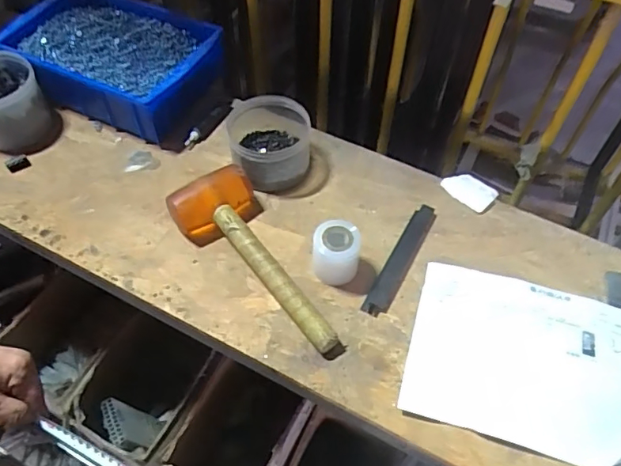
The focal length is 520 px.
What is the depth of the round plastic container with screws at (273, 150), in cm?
75.1
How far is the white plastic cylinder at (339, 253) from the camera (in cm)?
64.9
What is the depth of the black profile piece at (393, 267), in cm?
68.4
